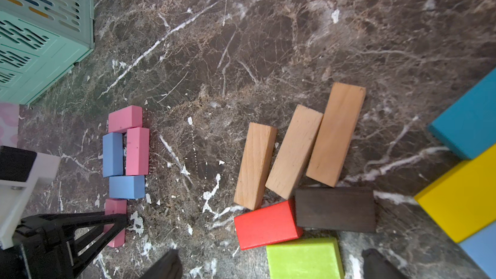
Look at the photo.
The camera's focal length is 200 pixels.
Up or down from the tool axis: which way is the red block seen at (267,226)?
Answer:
down
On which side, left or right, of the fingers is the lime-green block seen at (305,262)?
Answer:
right
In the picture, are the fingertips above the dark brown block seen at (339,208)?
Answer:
no
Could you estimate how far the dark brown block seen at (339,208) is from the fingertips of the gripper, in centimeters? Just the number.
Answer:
7.9
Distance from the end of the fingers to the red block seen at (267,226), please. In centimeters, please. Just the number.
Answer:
8.6
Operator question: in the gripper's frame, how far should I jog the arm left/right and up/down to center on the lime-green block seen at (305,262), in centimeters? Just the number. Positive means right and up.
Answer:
(2.8, -6.4)
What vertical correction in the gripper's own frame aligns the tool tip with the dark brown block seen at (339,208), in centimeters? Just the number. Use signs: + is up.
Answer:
-2.1
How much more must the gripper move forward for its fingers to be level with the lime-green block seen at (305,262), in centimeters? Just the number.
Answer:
4.5
